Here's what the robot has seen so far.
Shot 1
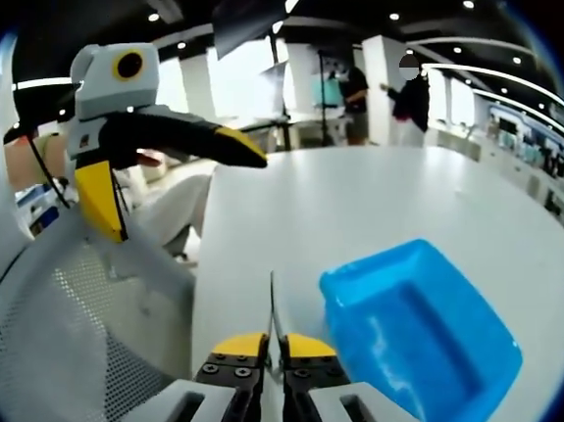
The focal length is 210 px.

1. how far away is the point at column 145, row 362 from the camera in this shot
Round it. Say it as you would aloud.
twelve centimetres
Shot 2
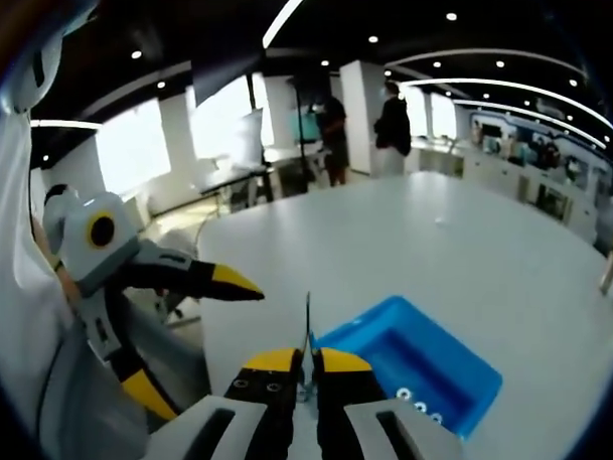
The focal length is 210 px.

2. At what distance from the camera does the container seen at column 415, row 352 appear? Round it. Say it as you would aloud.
twenty centimetres
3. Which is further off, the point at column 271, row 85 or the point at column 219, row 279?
the point at column 271, row 85
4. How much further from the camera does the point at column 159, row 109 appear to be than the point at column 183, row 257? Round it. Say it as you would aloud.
two hundred sixty-five centimetres
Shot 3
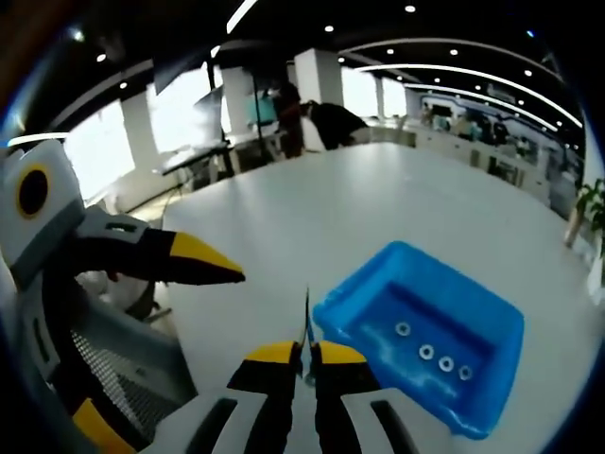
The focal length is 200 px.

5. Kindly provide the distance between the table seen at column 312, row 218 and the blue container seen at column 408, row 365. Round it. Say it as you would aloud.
twenty-eight centimetres
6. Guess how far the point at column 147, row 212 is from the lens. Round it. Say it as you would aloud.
two hundred sixty-eight centimetres
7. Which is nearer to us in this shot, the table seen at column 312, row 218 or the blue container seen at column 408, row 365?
the blue container
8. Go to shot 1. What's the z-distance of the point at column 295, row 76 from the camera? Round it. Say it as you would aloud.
three hundred forty-seven centimetres
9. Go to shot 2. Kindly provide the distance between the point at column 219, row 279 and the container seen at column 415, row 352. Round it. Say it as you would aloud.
twenty-two centimetres
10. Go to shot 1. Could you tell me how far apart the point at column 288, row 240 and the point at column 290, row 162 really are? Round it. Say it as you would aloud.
thirty-eight centimetres
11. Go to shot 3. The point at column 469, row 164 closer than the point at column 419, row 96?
yes
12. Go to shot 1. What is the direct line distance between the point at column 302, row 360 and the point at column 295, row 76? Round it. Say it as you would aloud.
four hundred thirty-five centimetres
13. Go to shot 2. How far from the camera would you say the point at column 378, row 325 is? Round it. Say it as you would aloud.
twenty-two centimetres
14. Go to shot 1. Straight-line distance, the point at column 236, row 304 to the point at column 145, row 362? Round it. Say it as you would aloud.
eleven centimetres
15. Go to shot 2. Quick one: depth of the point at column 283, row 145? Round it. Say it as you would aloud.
three hundred ninety-seven centimetres
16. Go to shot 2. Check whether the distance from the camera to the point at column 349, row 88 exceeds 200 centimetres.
yes
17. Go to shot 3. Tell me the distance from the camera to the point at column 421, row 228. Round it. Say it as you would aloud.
thirty centimetres
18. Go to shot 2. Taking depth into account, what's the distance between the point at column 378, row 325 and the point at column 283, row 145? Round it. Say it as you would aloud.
four hundred eighteen centimetres
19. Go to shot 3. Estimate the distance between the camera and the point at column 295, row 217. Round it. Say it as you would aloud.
thirty-six centimetres
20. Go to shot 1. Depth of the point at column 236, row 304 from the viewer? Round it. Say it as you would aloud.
nineteen centimetres
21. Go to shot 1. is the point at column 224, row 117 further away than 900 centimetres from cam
no
